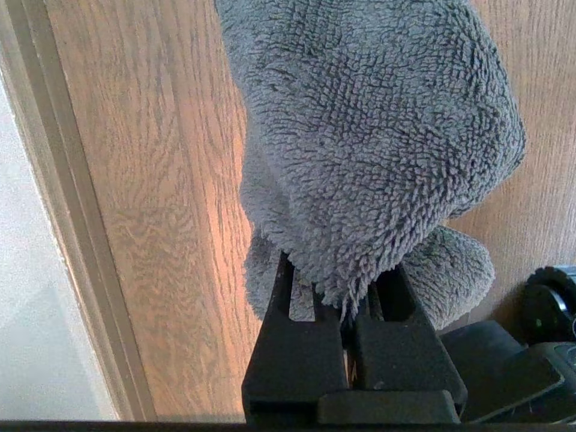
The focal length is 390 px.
estimated depth of the skirting board at <71, 198> - 46.8 cm
deeper of the surface at <27, 128> and the surface at <168, 140> - the surface at <168, 140>
measured depth of the surface at <228, 270> - 55.9 cm
farthest of the surface at <541, 241> and the surface at <11, 77> - the surface at <541, 241>
the surface at <570, 125> observed depth - 45.0 cm
